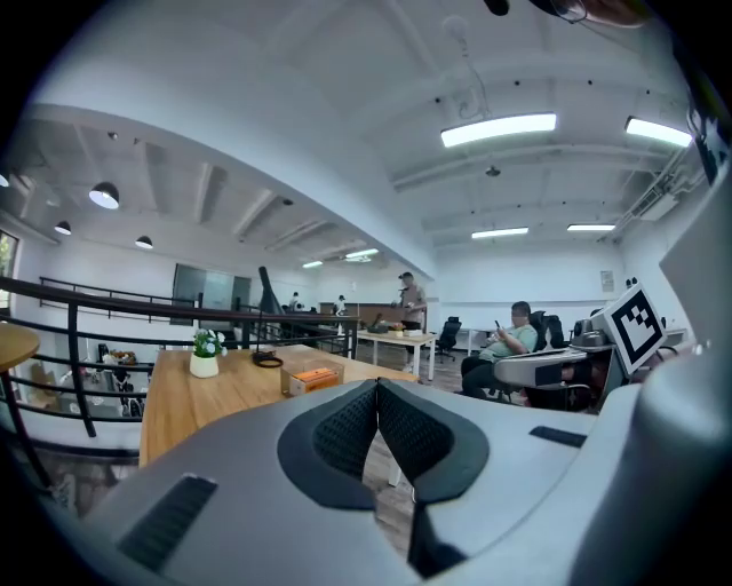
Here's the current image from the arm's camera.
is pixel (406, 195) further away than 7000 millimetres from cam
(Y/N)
N
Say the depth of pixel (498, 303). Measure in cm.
407.9
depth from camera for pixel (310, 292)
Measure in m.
6.602
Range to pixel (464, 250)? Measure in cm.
470.1
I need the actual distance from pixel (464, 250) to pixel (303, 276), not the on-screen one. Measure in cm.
573.8
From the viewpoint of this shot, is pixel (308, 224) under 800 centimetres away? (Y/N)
Y
